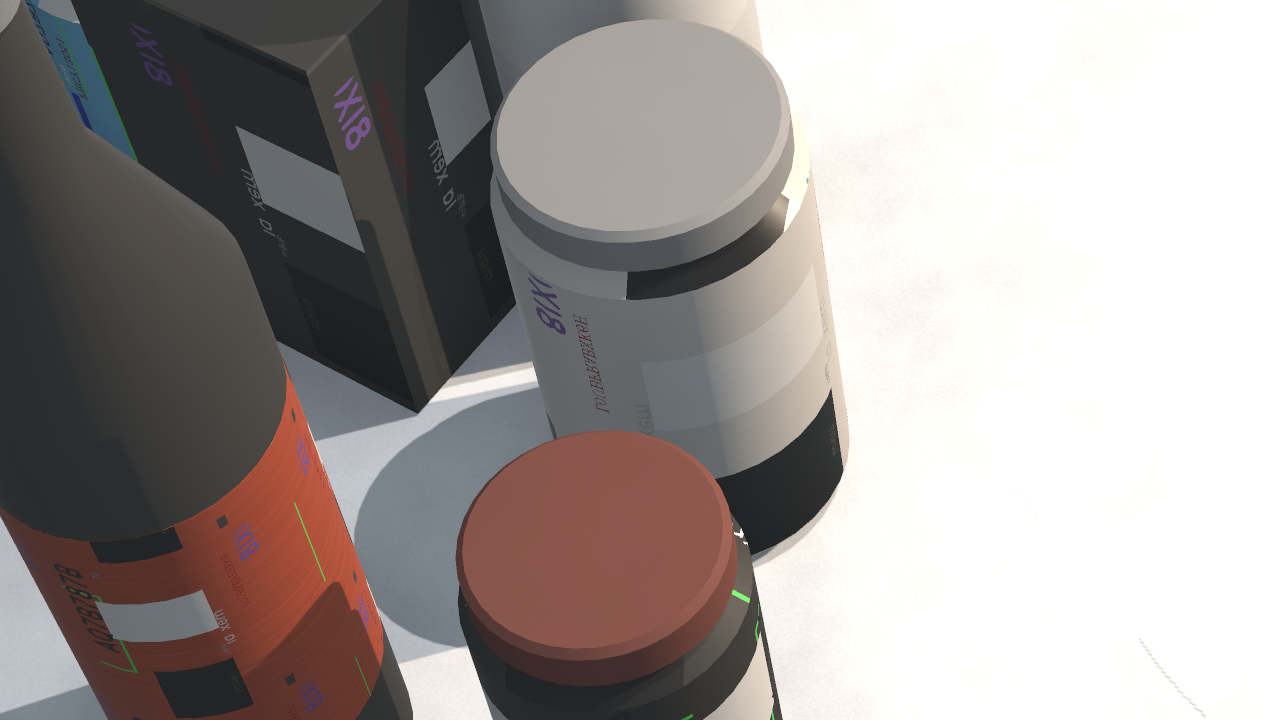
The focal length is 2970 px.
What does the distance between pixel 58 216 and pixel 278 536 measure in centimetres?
11.3

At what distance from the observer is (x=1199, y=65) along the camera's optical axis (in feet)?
3.04

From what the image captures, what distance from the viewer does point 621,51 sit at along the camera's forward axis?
0.77 meters

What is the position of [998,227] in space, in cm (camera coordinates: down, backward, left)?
(-4.0, -89.8, -10.8)

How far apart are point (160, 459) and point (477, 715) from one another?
0.18 m

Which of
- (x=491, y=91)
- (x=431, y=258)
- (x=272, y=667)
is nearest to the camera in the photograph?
(x=272, y=667)

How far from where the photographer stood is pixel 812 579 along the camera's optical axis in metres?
0.83

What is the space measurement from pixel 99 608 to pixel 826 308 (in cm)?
21.2

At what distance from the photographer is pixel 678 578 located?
2.263ft

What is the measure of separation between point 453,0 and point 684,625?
21.3 cm

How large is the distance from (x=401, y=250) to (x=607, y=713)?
19.5 centimetres

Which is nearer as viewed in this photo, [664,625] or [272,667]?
[664,625]

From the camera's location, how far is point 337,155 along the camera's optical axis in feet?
2.62

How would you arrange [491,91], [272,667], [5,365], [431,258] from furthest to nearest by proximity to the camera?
1. [491,91]
2. [431,258]
3. [272,667]
4. [5,365]

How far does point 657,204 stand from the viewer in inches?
28.76

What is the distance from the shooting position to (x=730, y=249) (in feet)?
2.43

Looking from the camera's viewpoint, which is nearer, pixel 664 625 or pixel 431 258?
pixel 664 625

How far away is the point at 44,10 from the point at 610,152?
0.796 feet

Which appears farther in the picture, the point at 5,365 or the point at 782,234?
the point at 782,234

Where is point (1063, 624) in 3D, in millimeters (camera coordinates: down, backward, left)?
(72, -807, -115)

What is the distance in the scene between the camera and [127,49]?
827 millimetres

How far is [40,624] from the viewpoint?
856 millimetres

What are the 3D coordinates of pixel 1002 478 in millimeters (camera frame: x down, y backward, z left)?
(34, -840, -103)
